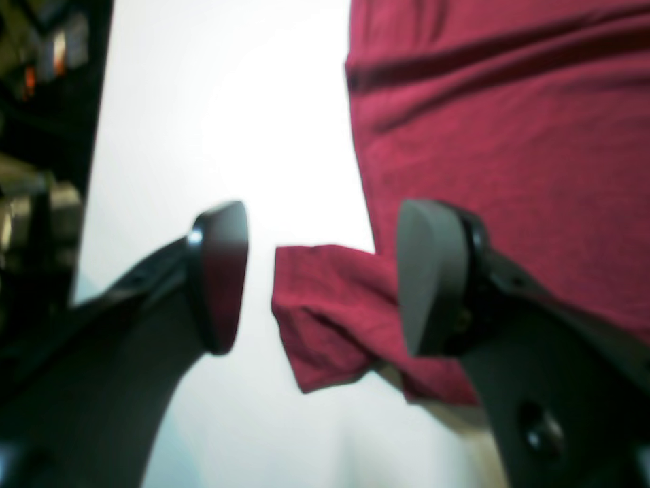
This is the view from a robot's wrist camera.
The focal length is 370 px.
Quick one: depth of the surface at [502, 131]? I'd say 0.237 metres.
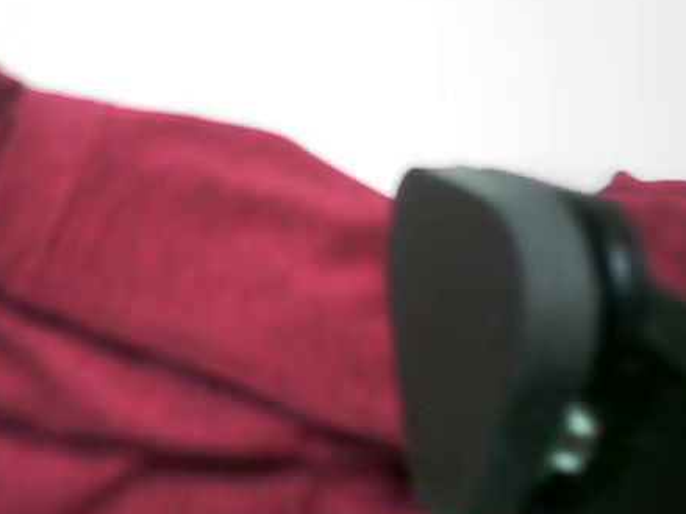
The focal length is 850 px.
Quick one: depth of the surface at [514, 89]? I'd say 0.312 metres.
